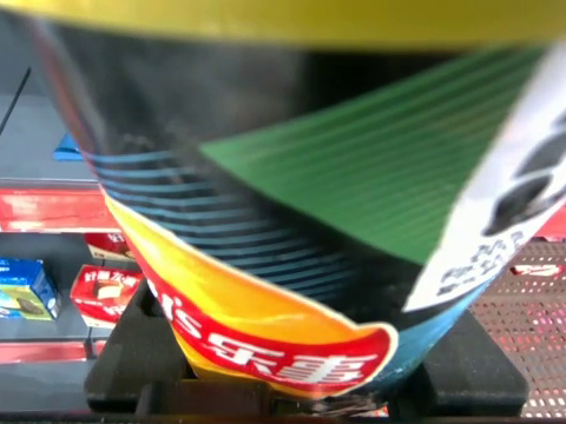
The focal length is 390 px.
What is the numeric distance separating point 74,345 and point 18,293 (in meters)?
0.124

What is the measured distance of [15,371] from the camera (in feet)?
2.416

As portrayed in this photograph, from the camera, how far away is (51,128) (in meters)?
0.331

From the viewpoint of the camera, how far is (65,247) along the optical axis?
636mm

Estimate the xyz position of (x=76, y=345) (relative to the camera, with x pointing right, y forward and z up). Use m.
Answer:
(-0.329, 0.596, -0.214)

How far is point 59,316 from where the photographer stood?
610 mm

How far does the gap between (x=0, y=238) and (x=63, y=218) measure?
0.437 meters

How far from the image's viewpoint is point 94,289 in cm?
54.2

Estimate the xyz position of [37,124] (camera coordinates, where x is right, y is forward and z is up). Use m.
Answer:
(-0.220, 0.332, 0.079)

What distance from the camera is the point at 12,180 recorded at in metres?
0.291

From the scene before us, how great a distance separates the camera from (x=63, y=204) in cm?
29.7

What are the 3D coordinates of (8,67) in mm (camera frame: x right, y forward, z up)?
(-275, 370, 145)

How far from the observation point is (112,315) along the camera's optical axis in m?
0.568

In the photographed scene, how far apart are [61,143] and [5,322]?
44.8cm

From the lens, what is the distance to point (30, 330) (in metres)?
0.593
